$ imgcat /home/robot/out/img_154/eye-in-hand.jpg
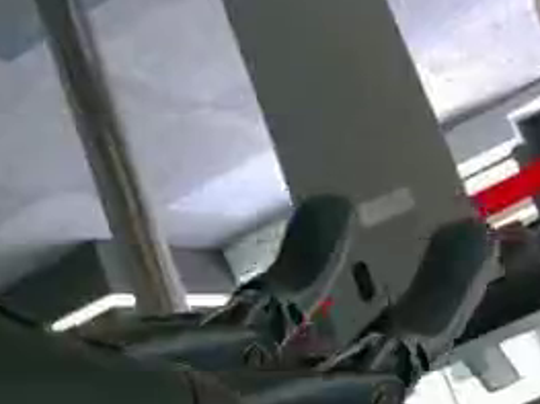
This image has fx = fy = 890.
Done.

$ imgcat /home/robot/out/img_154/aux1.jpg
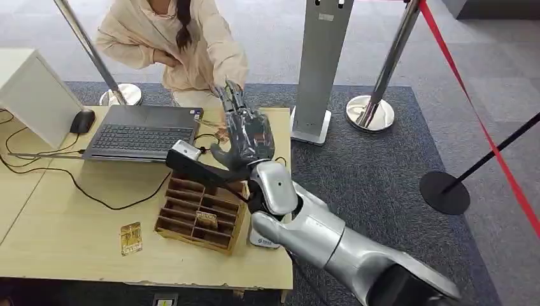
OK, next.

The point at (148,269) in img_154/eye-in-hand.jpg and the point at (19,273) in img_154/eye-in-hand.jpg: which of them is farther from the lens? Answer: the point at (19,273) in img_154/eye-in-hand.jpg
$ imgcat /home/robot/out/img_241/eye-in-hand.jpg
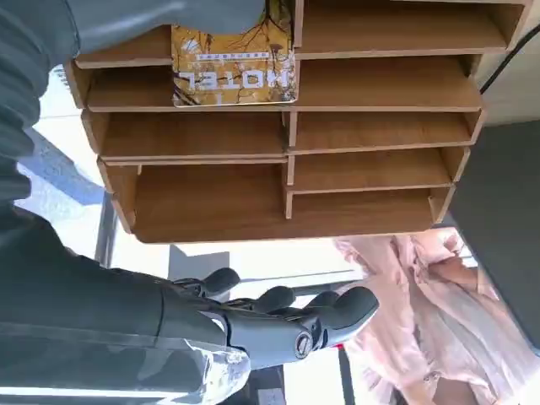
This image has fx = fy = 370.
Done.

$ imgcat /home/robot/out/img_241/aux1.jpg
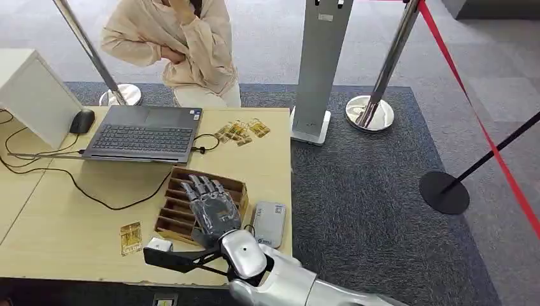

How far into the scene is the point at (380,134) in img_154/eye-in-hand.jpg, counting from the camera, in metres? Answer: 1.1 metres
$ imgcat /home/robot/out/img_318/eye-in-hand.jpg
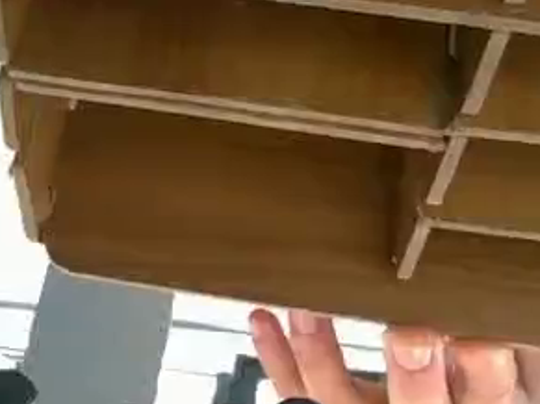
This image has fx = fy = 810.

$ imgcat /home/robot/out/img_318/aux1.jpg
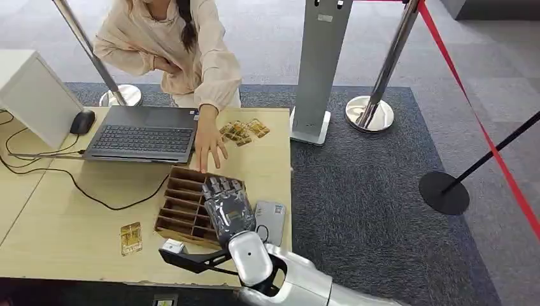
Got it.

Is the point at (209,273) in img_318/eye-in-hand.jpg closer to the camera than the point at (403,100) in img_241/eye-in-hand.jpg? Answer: no
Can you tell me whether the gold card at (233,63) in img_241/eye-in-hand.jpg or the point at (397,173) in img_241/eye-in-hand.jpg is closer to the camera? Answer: the gold card at (233,63) in img_241/eye-in-hand.jpg
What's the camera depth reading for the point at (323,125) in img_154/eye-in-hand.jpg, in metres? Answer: 1.1 metres
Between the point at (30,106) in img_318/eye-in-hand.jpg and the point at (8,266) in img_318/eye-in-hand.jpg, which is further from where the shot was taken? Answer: the point at (8,266) in img_318/eye-in-hand.jpg
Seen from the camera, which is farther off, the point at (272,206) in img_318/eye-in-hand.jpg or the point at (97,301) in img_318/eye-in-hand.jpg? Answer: the point at (97,301) in img_318/eye-in-hand.jpg
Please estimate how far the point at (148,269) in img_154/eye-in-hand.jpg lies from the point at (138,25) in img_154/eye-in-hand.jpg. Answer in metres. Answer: 0.9 metres
